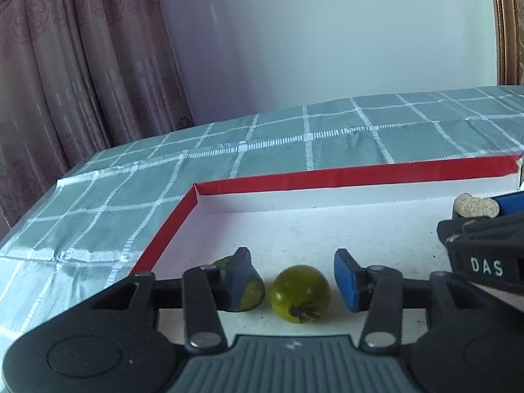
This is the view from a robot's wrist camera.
Between the green tomato and the red-rimmed tray, the greater distance from the camera belongs to the red-rimmed tray.
Edge to edge, the green tomato spans 3.3 centimetres.
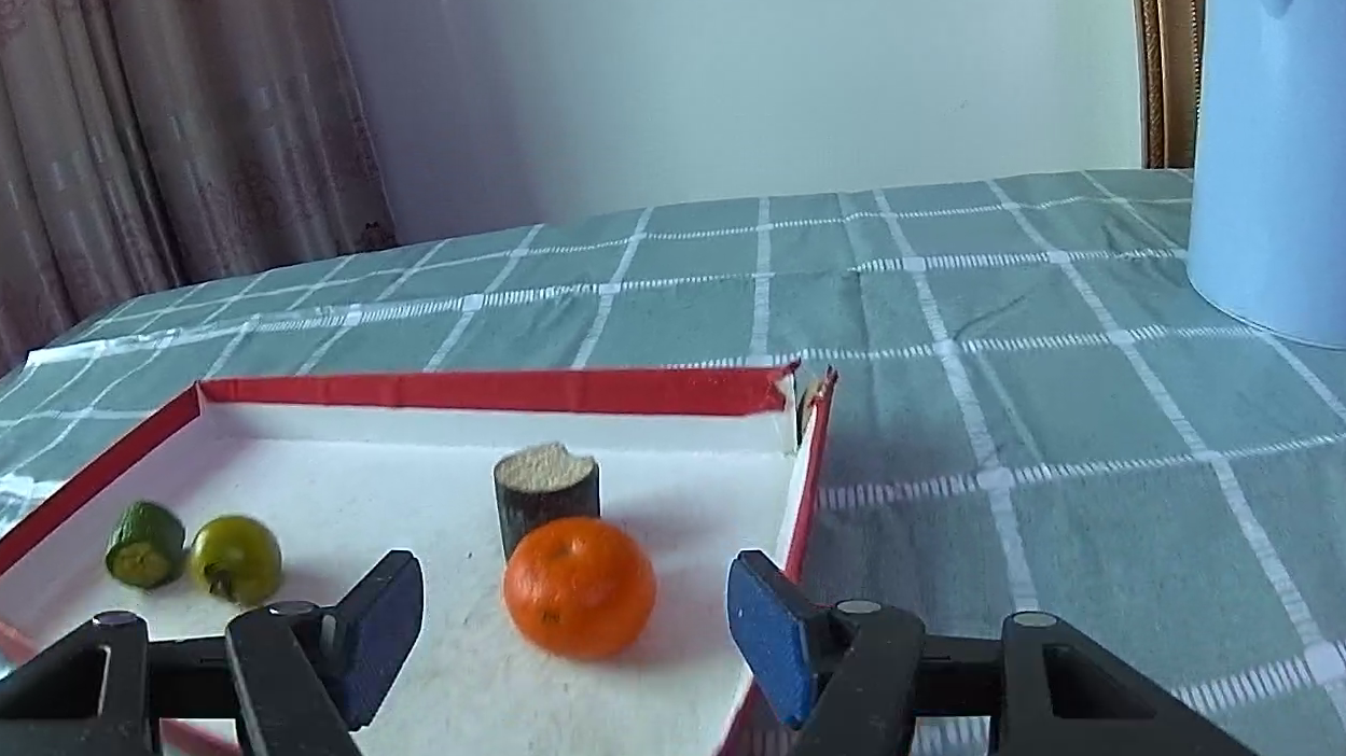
Between the orange and the dark cut cylinder, the greater distance from the camera belongs to the dark cut cylinder.
Edge to edge, the orange spans 4.5 centimetres.
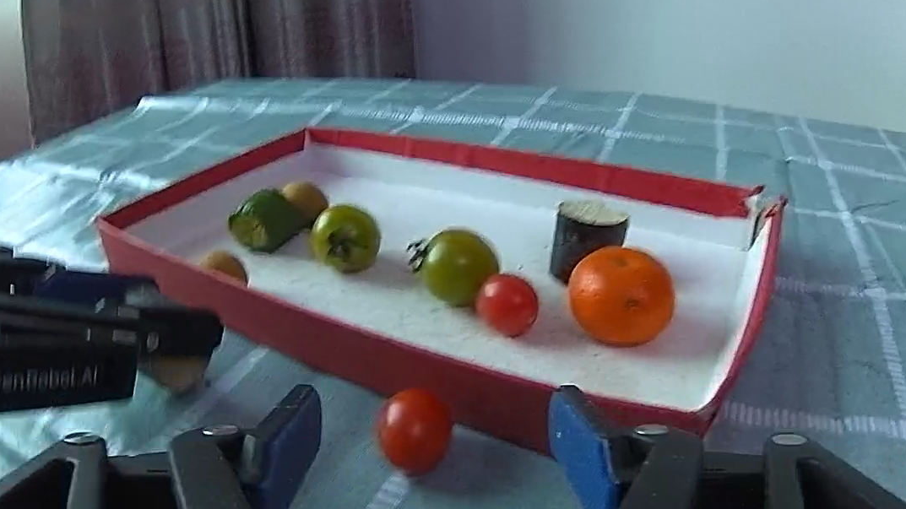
Edge to edge, the loose red cherry tomato spans 2.5 centimetres.
